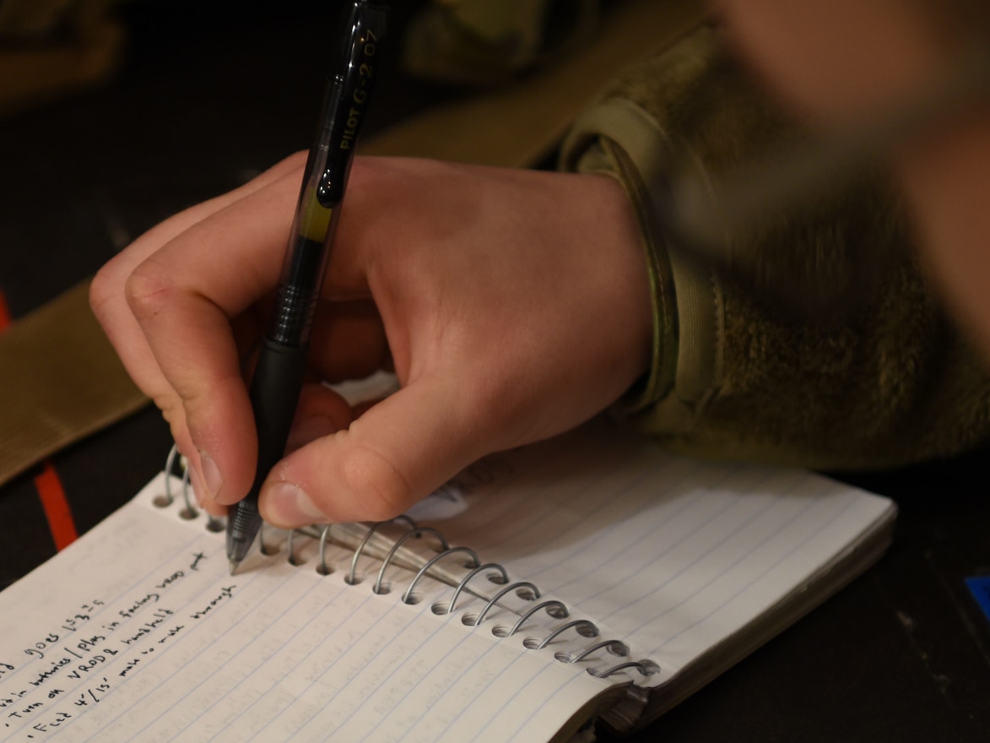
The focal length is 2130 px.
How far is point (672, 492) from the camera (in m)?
0.52
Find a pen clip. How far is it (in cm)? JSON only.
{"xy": [350, 90], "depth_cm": 44.4}
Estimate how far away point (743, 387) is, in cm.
50.0
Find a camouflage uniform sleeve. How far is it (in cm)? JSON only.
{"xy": [765, 350], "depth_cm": 49.9}
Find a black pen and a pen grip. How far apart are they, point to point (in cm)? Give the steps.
Black pen: pixel (306, 252), depth ≈ 46.5 cm
Pen grip: pixel (274, 401), depth ≈ 47.5 cm
Offset across the image ≈ 3.2 cm
Depth offset = 47.5 − 46.5 = 1.0 cm
Total distance = √(offset across the image² + depth offset²) = √(3.2² + 1.0²) = 3.4 cm
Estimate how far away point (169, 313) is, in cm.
47.9
